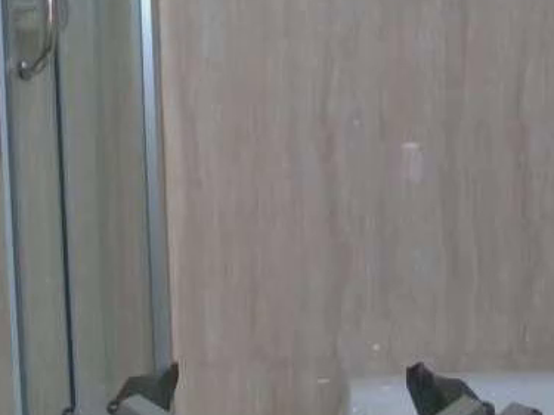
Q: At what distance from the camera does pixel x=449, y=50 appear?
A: 1.005m
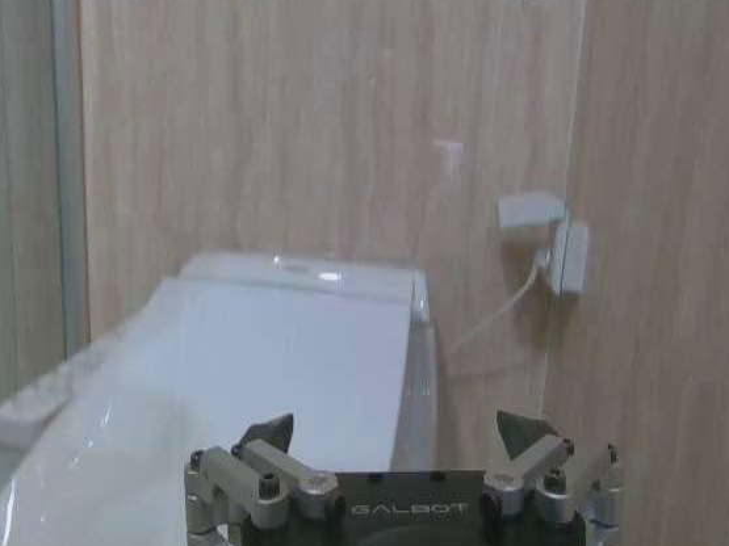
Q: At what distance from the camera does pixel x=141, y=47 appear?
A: 0.932m
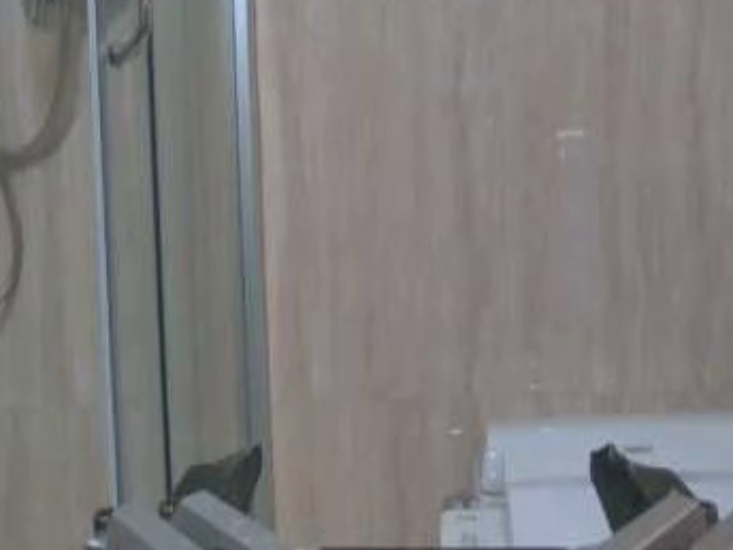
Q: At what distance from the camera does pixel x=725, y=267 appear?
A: 1.159m
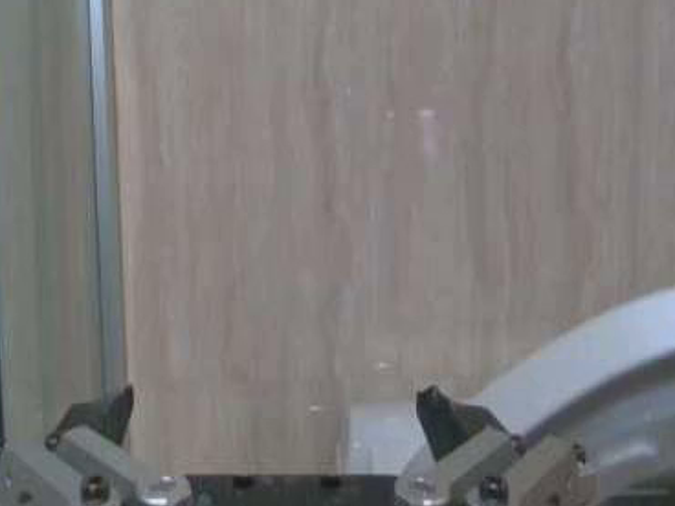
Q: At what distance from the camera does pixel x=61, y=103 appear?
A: 0.830m
